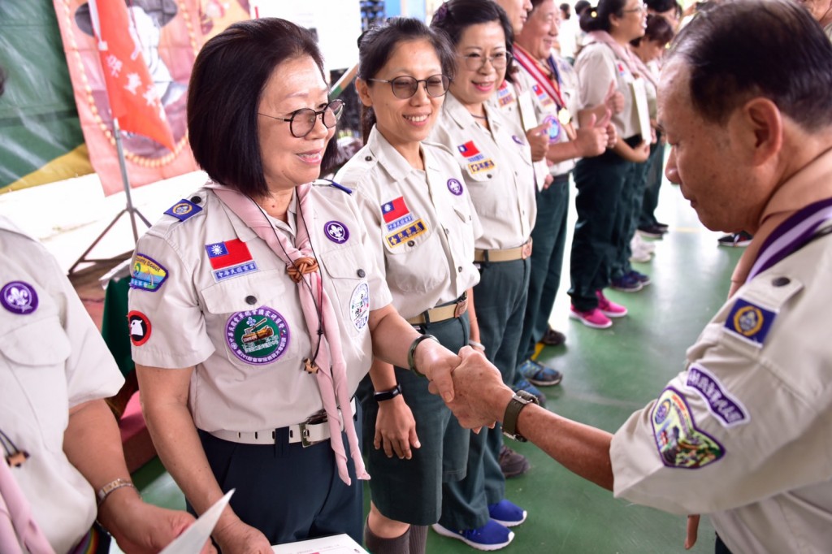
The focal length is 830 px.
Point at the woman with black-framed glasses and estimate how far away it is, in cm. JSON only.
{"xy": [266, 301], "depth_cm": 115.8}
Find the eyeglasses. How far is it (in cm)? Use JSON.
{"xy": [413, 83], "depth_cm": 149.7}
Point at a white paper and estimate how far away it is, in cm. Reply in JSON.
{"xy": [526, 126], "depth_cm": 207.9}
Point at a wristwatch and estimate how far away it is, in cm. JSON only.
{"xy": [515, 413], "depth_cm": 117.3}
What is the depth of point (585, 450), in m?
1.080
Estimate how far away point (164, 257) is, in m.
1.119
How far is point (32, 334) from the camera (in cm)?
101.5
